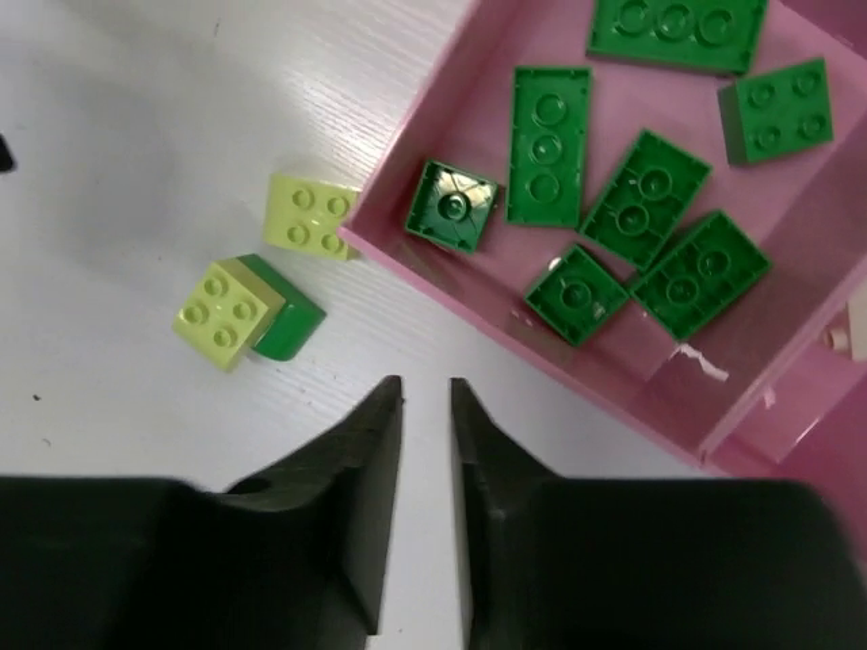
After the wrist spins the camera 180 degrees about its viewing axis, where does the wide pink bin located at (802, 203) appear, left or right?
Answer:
Left.
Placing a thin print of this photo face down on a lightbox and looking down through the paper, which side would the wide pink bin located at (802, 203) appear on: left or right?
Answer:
Left.
